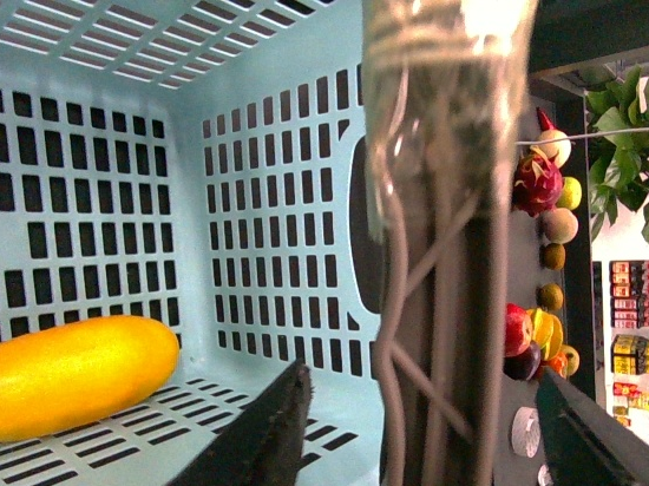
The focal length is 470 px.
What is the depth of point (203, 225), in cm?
35.5
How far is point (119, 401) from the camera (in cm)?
26.6
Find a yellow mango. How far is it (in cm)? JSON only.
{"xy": [74, 378], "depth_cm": 24.3}
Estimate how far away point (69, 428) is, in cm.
25.9
